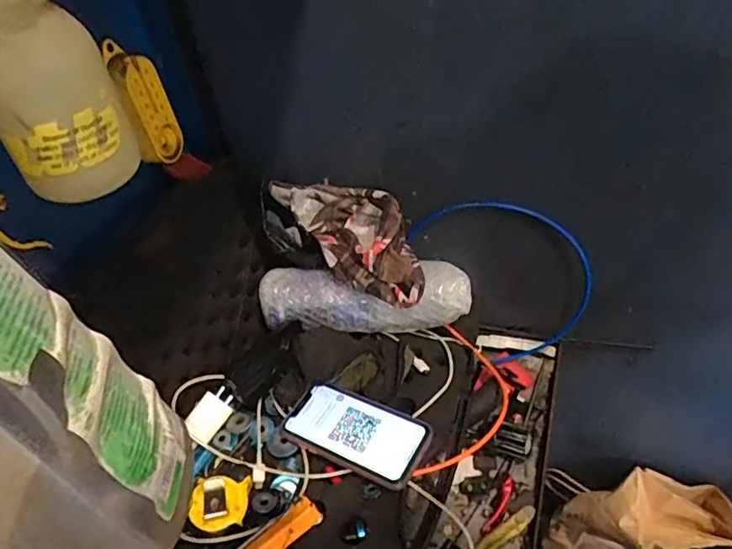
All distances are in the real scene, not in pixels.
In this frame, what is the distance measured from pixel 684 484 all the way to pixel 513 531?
424 millimetres

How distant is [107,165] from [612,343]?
25.37 inches

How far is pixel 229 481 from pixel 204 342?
0.16 meters

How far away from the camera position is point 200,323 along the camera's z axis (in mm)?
629

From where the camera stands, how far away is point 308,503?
0.52 m

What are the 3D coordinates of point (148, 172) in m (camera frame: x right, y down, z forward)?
(-0.216, -0.101, 0.545)

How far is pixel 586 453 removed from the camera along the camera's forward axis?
860 mm

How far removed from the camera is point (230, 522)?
52.8cm

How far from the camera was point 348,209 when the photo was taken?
2.049 ft

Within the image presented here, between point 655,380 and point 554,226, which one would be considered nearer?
point 554,226

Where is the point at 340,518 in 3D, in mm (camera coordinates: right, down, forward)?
(-25, 238, 536)

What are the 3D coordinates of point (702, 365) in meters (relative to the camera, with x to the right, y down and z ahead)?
(0.410, 0.111, 0.668)

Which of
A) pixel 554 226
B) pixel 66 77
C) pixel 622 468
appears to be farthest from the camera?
pixel 622 468

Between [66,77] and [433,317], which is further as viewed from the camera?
[433,317]

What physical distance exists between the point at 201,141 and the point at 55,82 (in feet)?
1.42

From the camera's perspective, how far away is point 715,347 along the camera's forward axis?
25.30 inches

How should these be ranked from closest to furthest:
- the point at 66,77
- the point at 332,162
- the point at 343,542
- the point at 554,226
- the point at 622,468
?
1. the point at 66,77
2. the point at 343,542
3. the point at 554,226
4. the point at 332,162
5. the point at 622,468

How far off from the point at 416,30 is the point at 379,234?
22.0 centimetres

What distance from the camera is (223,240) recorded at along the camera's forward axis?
0.64 meters

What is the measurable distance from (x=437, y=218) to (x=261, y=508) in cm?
36.2

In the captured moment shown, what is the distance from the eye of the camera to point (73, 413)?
138mm

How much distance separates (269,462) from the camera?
0.58 meters
